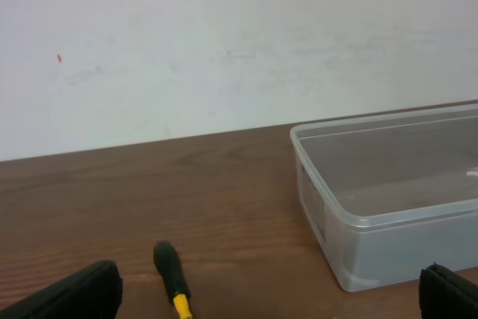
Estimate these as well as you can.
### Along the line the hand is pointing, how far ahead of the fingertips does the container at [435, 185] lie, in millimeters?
298

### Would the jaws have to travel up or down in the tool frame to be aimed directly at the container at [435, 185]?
down

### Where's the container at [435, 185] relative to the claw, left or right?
right

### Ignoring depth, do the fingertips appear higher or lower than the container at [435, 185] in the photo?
lower

